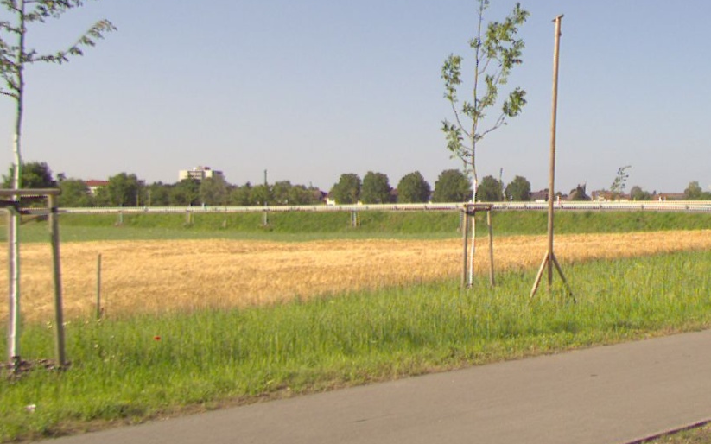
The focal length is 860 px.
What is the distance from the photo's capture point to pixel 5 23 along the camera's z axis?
9011 mm

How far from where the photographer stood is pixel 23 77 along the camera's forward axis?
358 inches

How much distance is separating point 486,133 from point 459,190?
5468 cm

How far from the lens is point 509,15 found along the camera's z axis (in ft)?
57.8

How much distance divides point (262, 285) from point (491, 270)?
6800mm

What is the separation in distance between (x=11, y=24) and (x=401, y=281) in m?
11.6

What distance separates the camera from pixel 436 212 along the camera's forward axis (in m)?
79.2

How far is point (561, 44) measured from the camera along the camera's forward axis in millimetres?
13310

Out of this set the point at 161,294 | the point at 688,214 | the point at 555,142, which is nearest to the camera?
the point at 555,142

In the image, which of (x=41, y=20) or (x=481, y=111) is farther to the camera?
(x=481, y=111)

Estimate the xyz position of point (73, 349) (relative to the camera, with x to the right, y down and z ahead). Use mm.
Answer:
(-2980, 1309, 9771)

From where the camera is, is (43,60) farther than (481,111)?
No

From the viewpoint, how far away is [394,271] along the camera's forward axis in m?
20.4

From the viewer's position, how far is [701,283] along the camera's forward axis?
1494 centimetres

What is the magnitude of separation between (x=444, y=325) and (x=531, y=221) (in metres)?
59.1

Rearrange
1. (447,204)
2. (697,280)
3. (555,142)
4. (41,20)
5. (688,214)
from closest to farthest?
(41,20) → (555,142) → (697,280) → (688,214) → (447,204)

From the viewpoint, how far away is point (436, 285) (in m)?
17.4

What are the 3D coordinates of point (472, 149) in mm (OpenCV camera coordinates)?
(2492, -1481, 17853)

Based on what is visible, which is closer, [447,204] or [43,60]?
[43,60]

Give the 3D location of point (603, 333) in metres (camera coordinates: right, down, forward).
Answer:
(3.12, 1.35, 10.47)

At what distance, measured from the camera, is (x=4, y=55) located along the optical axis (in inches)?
337

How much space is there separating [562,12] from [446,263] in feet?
33.9

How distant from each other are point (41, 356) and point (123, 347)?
109 cm
